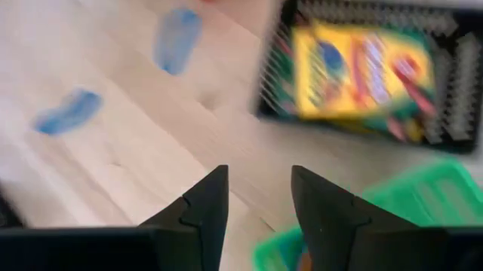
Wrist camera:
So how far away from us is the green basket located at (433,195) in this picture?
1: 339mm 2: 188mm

2

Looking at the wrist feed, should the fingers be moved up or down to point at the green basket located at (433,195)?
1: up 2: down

2

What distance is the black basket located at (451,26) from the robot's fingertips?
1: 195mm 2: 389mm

1

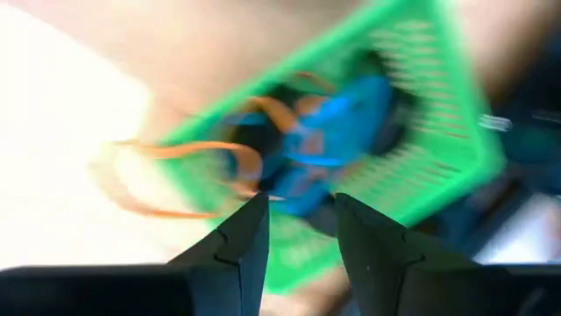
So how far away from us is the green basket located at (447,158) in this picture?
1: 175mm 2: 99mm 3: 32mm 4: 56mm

1

